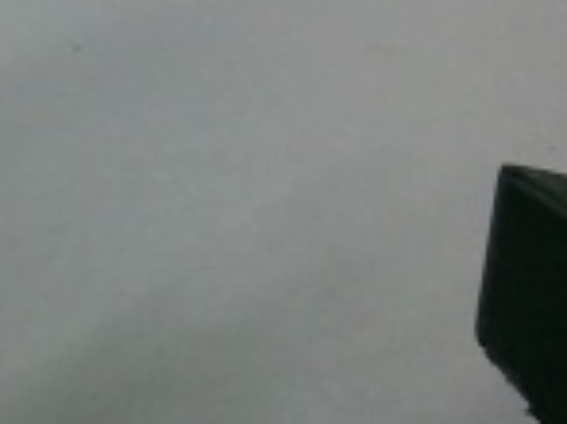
Can you tell how far the spot at pixel (430, 79) is from the camera?
A: 17.3 cm
B: 25.3 cm
C: 11.8 cm
D: 37.1 cm
A
The spot at pixel (499, 152) closer than the spot at pixel (283, 418)?
A: No
B: Yes
A
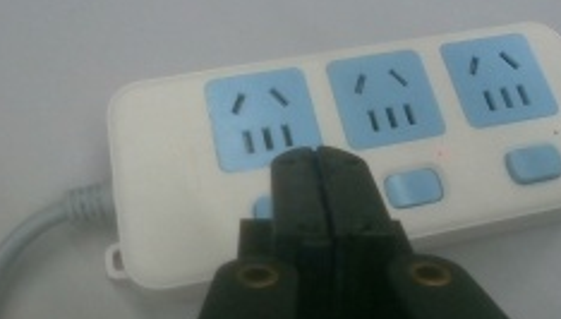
Can you tell how far the power strip seen at (157, 166) is from the camera?
A: 16.4 cm
B: 11.6 cm
A
The spot at pixel (34, 3) closer than the spot at pixel (312, 125)?
A: Yes
B: No
B
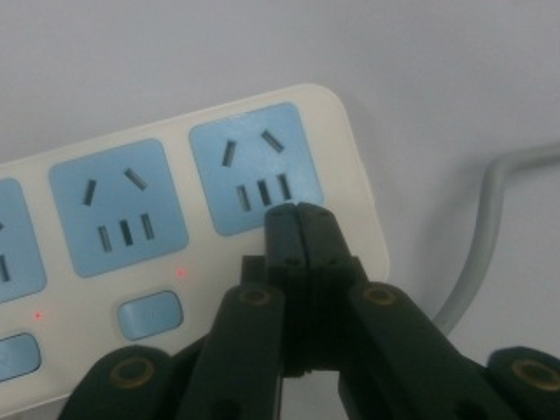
Can you tell how far the end socket seen at (254, 181) is from the camera?
A: 23.9 cm
B: 11.5 cm
B
The spot at pixel (27, 352) closer than the spot at pixel (497, 175)?
A: No
B: Yes
B
